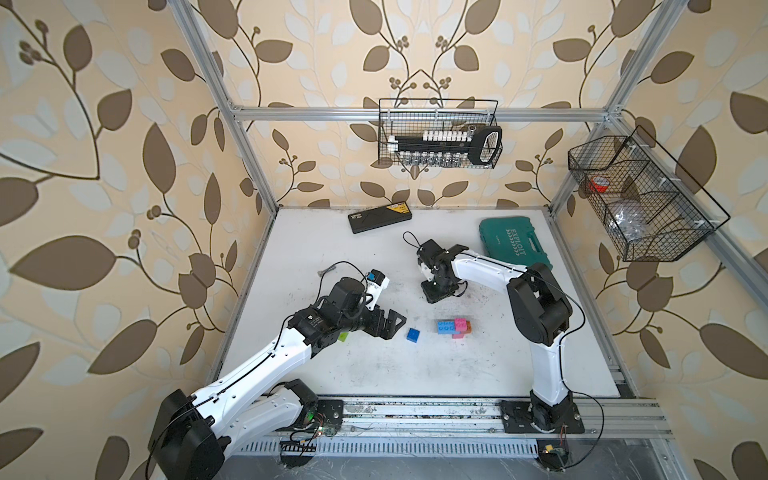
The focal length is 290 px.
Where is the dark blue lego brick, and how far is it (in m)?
(413, 334), 0.880 m
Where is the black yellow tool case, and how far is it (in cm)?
(371, 219), 117.0 cm
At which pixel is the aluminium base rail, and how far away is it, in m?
(357, 417), 0.768 m
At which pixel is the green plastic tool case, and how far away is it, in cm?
(515, 239), 105.8 cm
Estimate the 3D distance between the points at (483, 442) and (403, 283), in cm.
48.7
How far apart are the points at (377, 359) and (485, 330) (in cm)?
34.1
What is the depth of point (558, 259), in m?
1.07
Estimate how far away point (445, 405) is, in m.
0.78
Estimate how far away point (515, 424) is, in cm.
73.9
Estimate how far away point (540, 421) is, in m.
0.66
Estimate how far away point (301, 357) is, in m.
0.53
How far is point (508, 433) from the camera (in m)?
0.73
